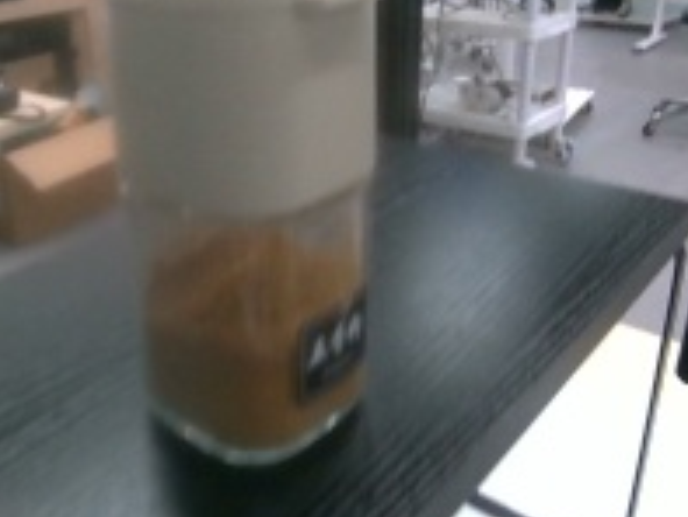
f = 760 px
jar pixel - (246, 200)
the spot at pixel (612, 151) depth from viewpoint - 298 centimeters
